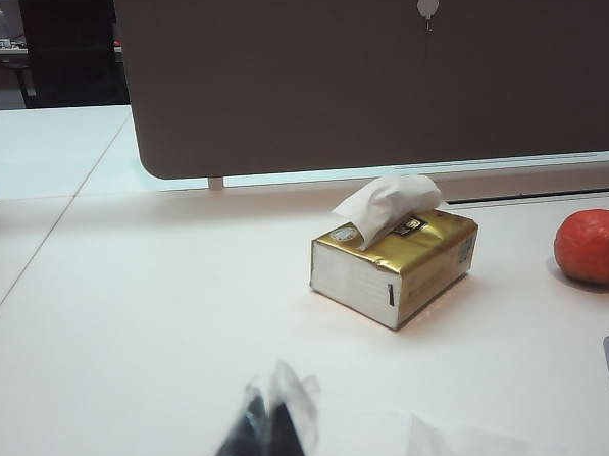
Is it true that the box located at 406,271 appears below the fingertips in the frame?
No.

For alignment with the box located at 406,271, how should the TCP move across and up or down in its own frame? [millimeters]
Aligning the claw with the box located at 406,271 in gripper coordinates takes 82mm to the right and 127mm down.

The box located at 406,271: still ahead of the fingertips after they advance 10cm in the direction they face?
yes

